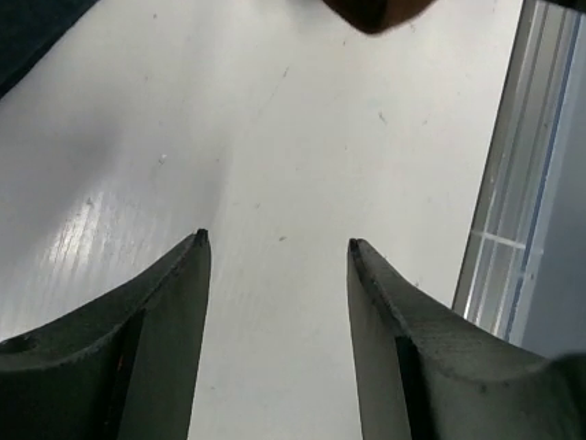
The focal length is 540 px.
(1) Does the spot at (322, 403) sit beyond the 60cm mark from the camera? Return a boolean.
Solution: false
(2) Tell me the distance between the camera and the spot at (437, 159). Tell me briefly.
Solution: Roughly 34.2cm from the viewpoint.
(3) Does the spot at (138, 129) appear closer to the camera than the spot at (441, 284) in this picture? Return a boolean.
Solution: true
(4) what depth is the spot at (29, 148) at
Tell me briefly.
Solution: 19.2cm from the camera.
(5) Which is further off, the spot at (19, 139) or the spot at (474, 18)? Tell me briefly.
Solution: The farther one is the spot at (474, 18).
